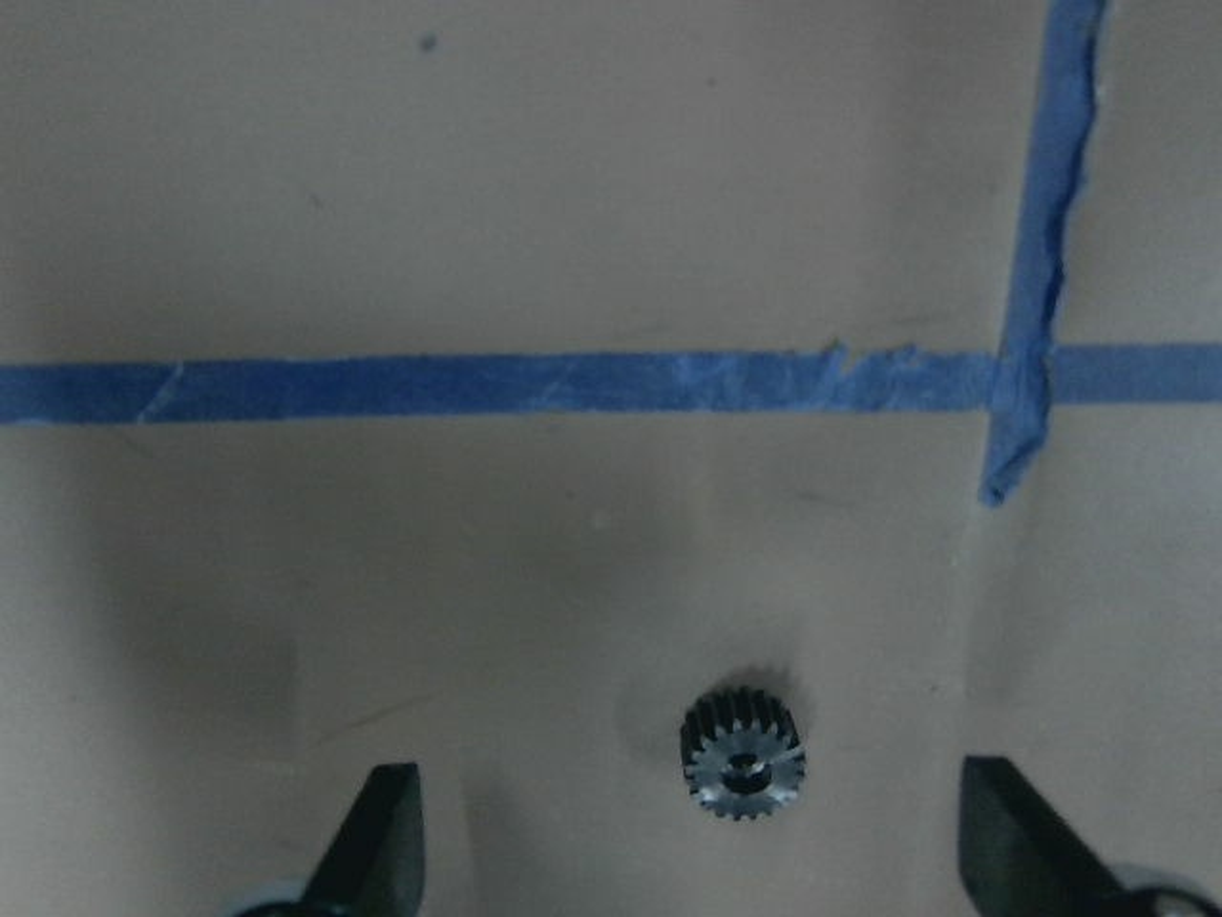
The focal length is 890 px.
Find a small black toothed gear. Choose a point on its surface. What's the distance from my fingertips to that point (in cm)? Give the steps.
Where the fingertips would meet: at (684, 779), depth ≈ 16.0 cm
Small black toothed gear: at (745, 755), depth ≈ 16.0 cm
Forward = object depth - fingertip depth = 16.0 - 16.0 = 0.0 cm
Right of the fingertips ≈ 1.1 cm
Down from the fingertips ≈ -0.5 cm
Distance = √(forward² + right² + down²) = √(0.0² + 1.1² + (-0.5)²) = 1.2 cm
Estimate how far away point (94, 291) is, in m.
0.137
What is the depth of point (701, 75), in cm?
12.9
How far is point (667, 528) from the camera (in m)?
0.152
